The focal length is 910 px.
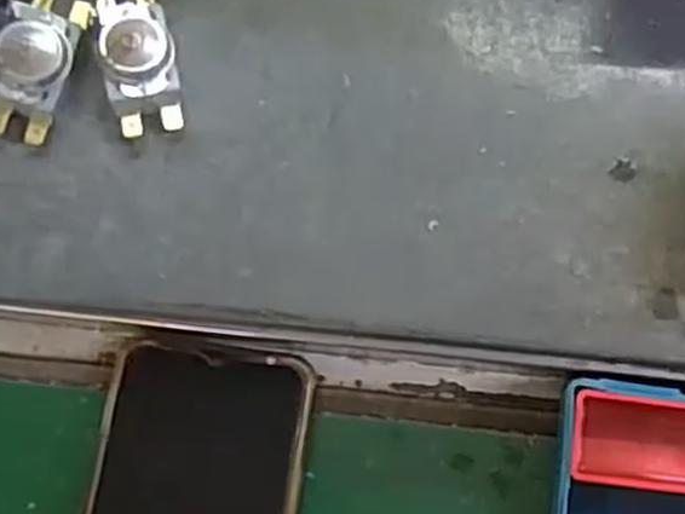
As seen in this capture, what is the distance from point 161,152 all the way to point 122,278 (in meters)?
0.051

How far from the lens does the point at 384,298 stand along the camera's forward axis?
0.339 meters

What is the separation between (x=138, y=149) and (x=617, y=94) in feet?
0.611

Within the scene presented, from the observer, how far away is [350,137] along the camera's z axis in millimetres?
353

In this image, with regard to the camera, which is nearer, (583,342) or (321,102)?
(583,342)

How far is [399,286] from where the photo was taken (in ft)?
1.112

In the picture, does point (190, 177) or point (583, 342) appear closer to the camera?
point (583, 342)

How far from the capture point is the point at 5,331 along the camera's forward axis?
38.2 cm

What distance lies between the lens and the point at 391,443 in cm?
35.4

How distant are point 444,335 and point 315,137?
0.300 ft

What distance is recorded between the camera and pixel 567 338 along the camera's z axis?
32.6 cm

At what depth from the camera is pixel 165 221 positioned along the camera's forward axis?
1.165 ft

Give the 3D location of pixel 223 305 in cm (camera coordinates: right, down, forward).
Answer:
(-4.4, 1.8, 34.6)

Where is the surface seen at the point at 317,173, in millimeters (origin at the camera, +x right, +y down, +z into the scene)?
(-9, -32, 351)

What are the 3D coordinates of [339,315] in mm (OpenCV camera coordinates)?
(-1, 21, 338)

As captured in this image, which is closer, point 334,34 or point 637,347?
point 637,347

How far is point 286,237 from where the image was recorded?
13.62 inches

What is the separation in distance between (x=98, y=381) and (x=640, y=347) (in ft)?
0.687

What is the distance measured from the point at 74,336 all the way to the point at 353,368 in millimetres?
113

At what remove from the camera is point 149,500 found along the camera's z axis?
353 millimetres

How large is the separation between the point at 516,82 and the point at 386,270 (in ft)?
0.292
